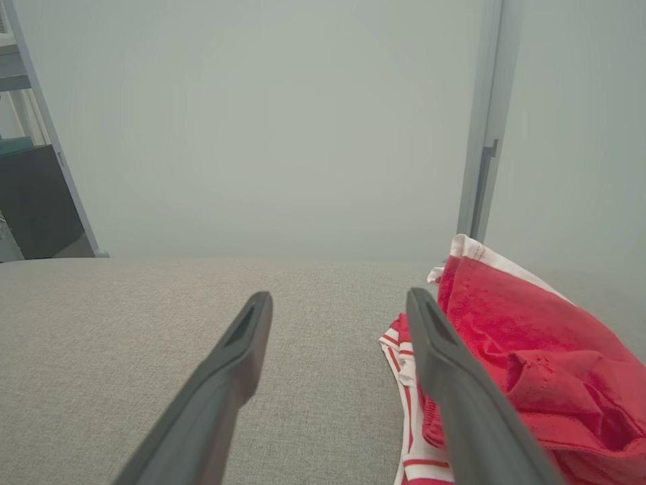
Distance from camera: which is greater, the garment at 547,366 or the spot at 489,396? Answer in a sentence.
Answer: Between the garment at 547,366 and the spot at 489,396, the object deeper in the scene is the garment at 547,366.
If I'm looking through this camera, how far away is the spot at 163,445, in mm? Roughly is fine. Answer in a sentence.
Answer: Relative to the camera, the spot at 163,445 sits at a depth of 56 millimetres.
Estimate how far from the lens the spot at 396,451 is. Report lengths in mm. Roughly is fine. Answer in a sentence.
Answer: The estimated depth of the spot at 396,451 from the camera is 218 millimetres.
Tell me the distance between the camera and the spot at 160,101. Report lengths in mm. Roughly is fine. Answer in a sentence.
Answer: From the viewpoint of this photo, the spot at 160,101 is 776 millimetres away.
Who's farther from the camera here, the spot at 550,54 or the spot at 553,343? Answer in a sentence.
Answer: In terms of distance to the camera, between the spot at 550,54 and the spot at 553,343 the larger belongs to the spot at 550,54.
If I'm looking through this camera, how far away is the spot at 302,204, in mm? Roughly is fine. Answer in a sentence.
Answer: Seen from the camera, the spot at 302,204 lies at a depth of 815 millimetres.
